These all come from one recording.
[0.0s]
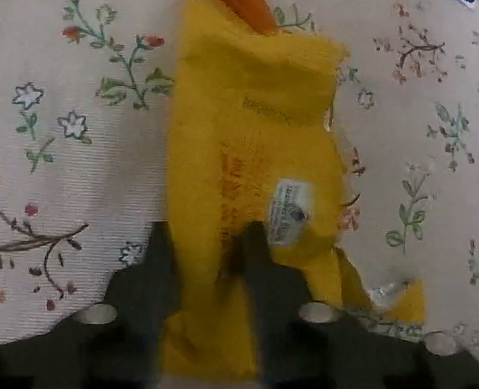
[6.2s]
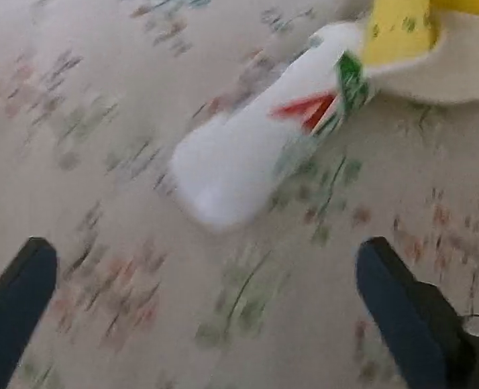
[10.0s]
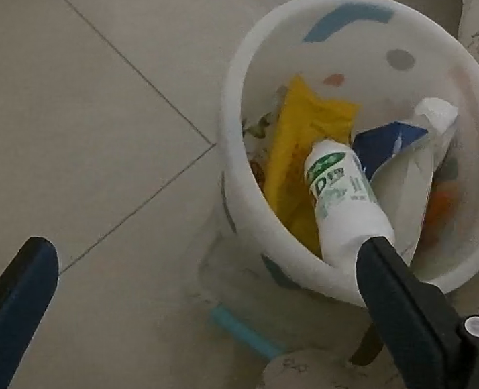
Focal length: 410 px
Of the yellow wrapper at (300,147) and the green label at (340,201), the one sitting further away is the yellow wrapper.
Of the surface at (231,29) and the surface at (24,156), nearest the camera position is the surface at (24,156).
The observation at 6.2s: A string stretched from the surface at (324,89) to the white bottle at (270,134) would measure 2.7 centimeters.
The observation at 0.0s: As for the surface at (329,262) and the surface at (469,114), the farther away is the surface at (469,114).
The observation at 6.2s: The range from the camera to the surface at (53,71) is 17.2 centimeters.
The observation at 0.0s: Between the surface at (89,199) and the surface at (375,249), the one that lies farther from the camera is the surface at (375,249).
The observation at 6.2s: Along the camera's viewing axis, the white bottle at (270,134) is 13.6 centimeters out.
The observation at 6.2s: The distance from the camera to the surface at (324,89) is 14.2 centimeters.
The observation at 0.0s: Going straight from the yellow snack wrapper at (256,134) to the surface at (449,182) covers 12.9 centimeters.
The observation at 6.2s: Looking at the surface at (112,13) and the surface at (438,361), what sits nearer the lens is the surface at (438,361).
